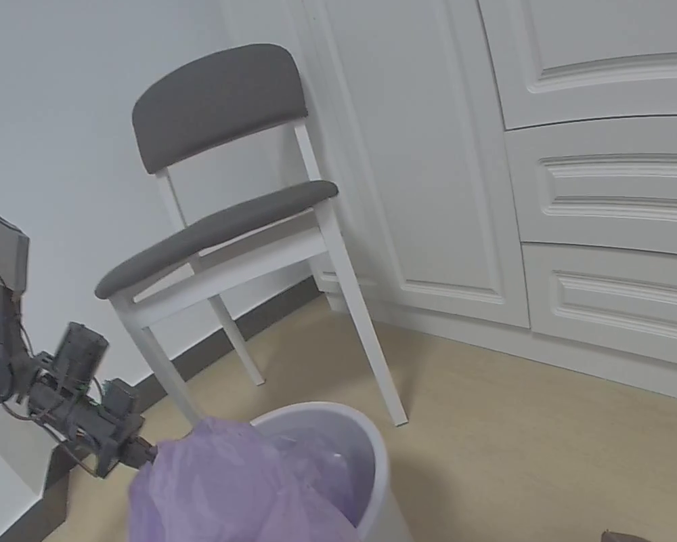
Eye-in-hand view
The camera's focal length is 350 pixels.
Prompt: In terms of distance to the camera, which is greater: the point at (x=563, y=205) or the point at (x=425, y=328)?
Response: point at (x=425, y=328)

Prompt: In terms of distance to the camera, which is greater: the point at (x=271, y=306) or the point at (x=135, y=248)?
Response: point at (x=271, y=306)

Prompt: In terms of distance to the camera, which is greater: the point at (x=504, y=141) or the point at (x=592, y=224)?
Response: point at (x=504, y=141)

Prompt: How far does the point at (x=425, y=297) lie from the point of view of this shot? (Unit: inches) Round it. Number only.
Response: 32

Prompt: How far is it from the point at (x=563, y=205) over to the point at (x=425, y=328)? (Unit: inches) Round it. Number only.
Response: 20

Prompt: What's the as-the-crow-flies distance from the point at (x=504, y=141) to the point at (x=135, y=248)? (Unit: inches) Round it. Number only.
Response: 41

